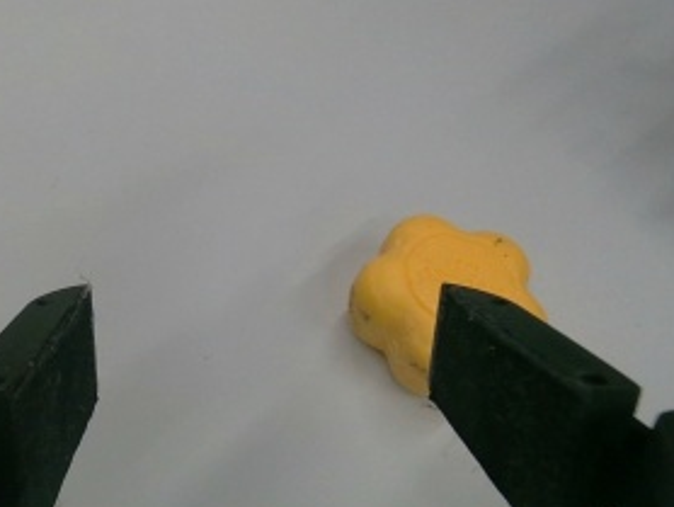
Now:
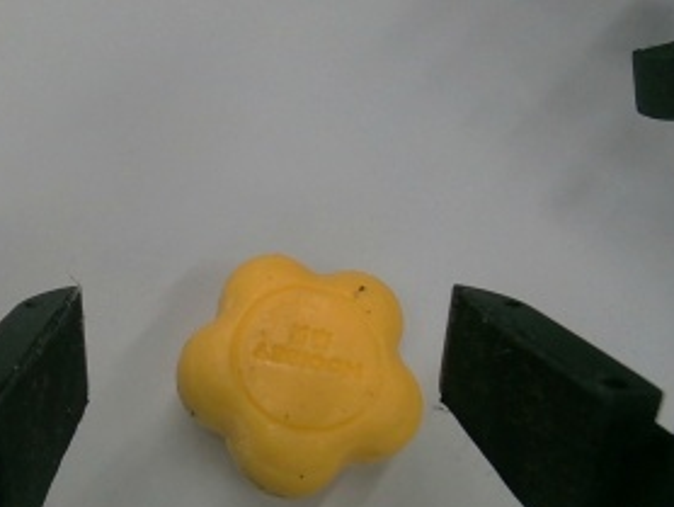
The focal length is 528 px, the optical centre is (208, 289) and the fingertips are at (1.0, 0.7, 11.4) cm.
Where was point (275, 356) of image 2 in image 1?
[437, 276]
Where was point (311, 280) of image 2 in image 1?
[460, 232]
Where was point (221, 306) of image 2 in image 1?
[389, 245]
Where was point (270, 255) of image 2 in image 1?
[427, 215]
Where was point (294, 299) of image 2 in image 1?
[449, 242]
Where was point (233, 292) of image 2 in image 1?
[401, 234]
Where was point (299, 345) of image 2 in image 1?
[454, 272]
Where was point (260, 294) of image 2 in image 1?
[423, 236]
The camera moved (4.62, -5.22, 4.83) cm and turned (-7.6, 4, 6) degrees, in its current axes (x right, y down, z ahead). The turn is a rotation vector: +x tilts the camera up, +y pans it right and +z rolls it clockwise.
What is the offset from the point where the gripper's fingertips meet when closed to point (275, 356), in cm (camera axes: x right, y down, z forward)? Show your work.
Match in image 1: (437, 276)
Lens distortion: small
Without the rotation = (437, 276) rotated by (7.6, -4, -6) degrees = (391, 185)
Disparity in y = 185 − 356 = -171 px
Pixels from centre = 185 − 289 = -104 px
Depth = (focal length × move down − pixels from centre × move ahead) ÷ disparity = (528 × (-5.22) − (-104) × 4.83) ÷ (-171) = (-2756.16 − (-502.32)) ÷ (-171) = -2253.84 ÷ (-171) = 13.2 cm
Right of the camera = (x − centre x) × depth ÷ focal length = (275 − 208) × 13.2 ÷ 528 = 1.7 cm
Down from the camera = (y − centre y) × depth ÷ focal length = (356 − 289) × 13.2 ÷ 528 = 1.7 cm
From the fingertips = (right, down, depth) − fingertips = (1.7, 1.7, 13.2) − (1.0, 0.7, 11.4) = (0.7, 1.0, 1.8) cm
Between the fingers? maybe
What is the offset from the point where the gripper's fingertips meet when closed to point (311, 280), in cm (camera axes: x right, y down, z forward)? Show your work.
Match in image 1: (460, 232)
Lens distortion: small
Without the rotation = (460, 232) rotated by (7.6, -4, -6) degrees = (411, 138)
Disparity in y = 138 − 280 = -142 px
Pixels from centre = 138 − 289 = -151 px
Depth = (focal length × move down − pixels from centre × move ahead) ÷ disparity = (528 × (-5.22) − (-151) × 4.83) ÷ (-142) = (-2756.16 − (-729.33)) ÷ (-142) = -2026.83 ÷ (-142) = 14.3 cm
Right of the camera = (x − centre x) × depth ÷ focal length = (311 − 208) × 14.3 ÷ 528 = 2.8 cm
Down from the camera = (y − centre y) × depth ÷ focal length = (280 − 289) × 14.3 ÷ 528 = -0.2 cm
From the fingertips = (right, down, depth) − fingertips = (2.8, -0.2, 14.3) − (1.0, 0.7, 11.4) = (1.8, -0.9, 2.9) cm
Between the fingers? no
